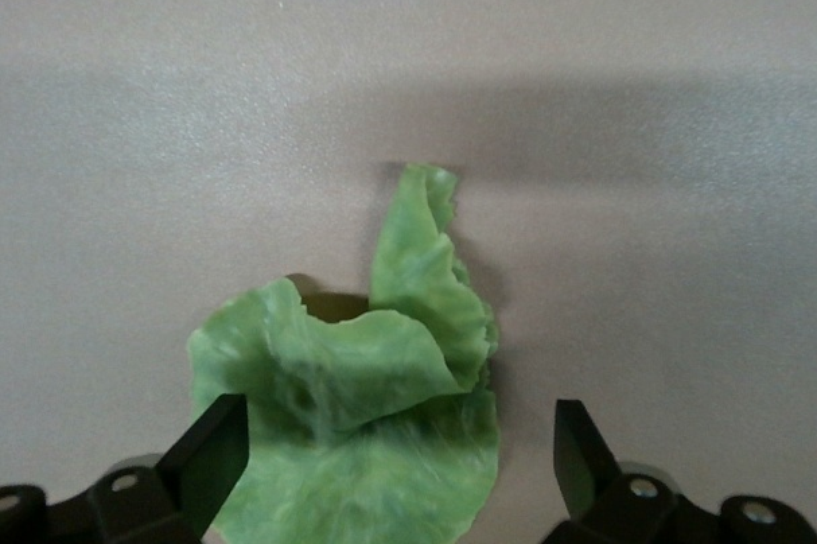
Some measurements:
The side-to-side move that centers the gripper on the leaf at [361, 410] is 1 cm left.
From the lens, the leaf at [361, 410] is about 16 cm away.
